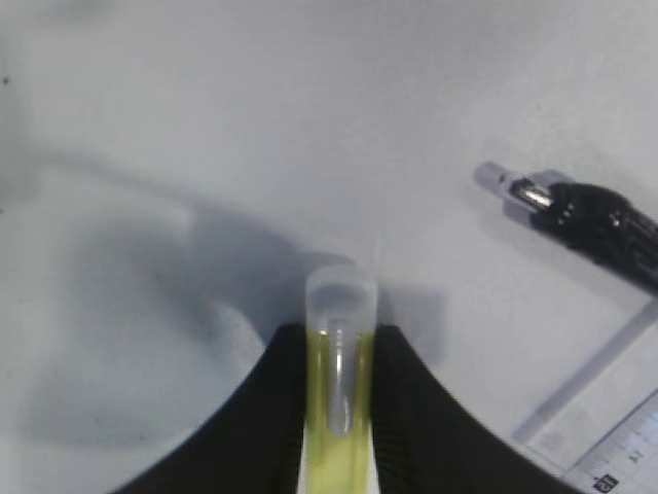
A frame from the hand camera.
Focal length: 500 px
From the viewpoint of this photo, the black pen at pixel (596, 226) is 0.103 m away.
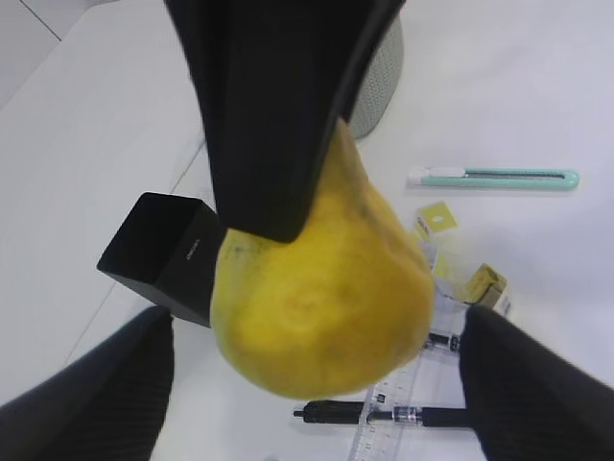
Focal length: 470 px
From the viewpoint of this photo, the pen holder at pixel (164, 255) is 0.351 m away.
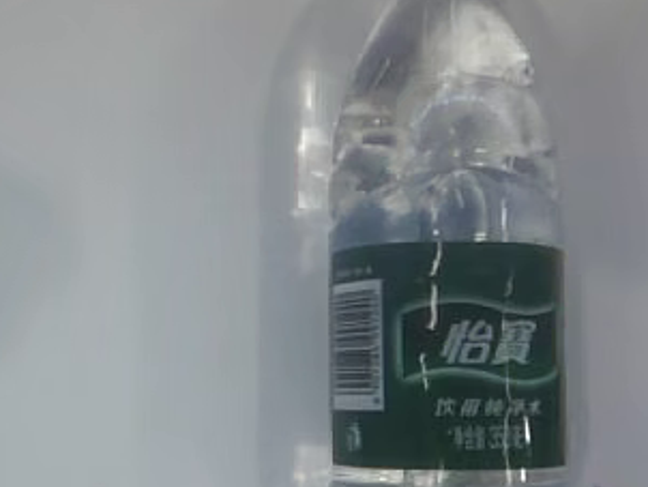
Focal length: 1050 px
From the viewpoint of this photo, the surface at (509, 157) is 0.256 m away.
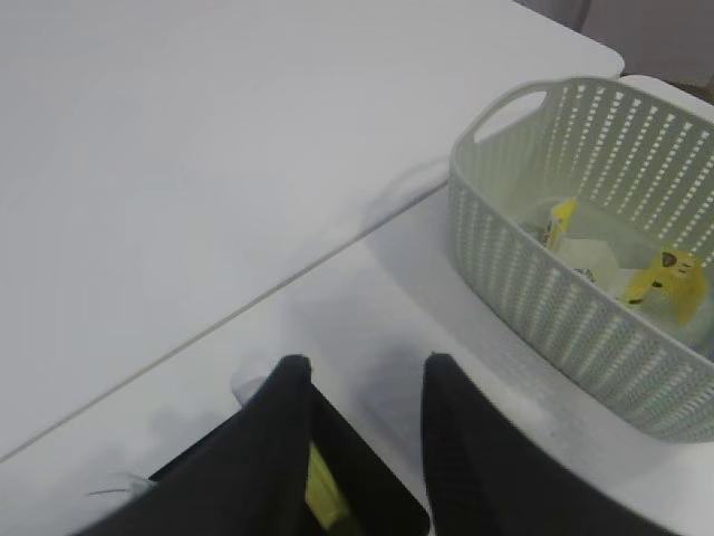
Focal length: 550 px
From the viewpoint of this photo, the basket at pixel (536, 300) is 0.295 m away.
